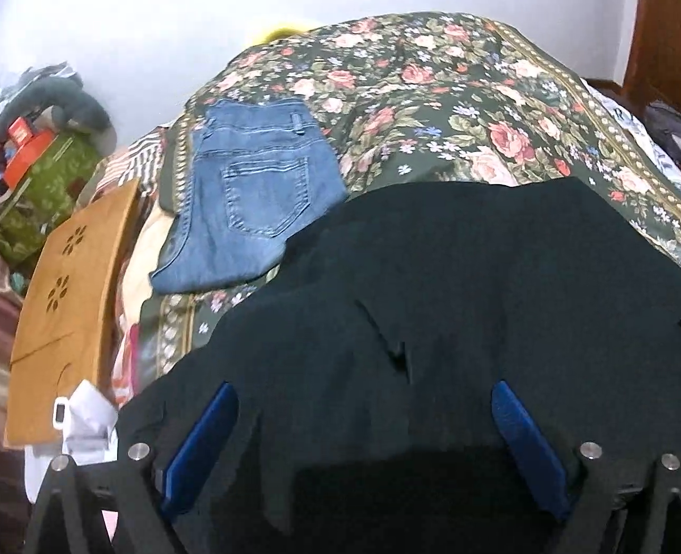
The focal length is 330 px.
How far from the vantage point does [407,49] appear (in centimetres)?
48.6

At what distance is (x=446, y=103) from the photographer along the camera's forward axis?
30.6cm

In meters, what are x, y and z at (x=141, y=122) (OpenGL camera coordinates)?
(-0.953, 0.737, -1.200)

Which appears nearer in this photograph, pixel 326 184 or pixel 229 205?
pixel 326 184

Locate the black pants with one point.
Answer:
(442,281)

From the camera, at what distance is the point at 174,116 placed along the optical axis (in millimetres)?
1242

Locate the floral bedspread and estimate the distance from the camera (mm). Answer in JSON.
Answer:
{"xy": [468, 111], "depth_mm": 299}

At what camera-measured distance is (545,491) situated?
2.22 inches

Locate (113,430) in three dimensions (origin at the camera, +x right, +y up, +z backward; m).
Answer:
(-0.291, -0.185, -0.299)

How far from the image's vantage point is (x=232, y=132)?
43.6cm

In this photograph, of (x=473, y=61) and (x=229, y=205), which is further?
(x=473, y=61)

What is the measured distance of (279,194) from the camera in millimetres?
403

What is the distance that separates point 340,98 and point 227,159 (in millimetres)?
230

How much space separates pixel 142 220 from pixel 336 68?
0.486 metres

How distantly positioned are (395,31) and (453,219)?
594 millimetres

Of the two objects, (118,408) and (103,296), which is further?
(103,296)

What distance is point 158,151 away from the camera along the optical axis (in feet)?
2.305

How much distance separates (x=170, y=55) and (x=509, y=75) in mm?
1317

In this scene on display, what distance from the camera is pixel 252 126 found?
45.1 cm
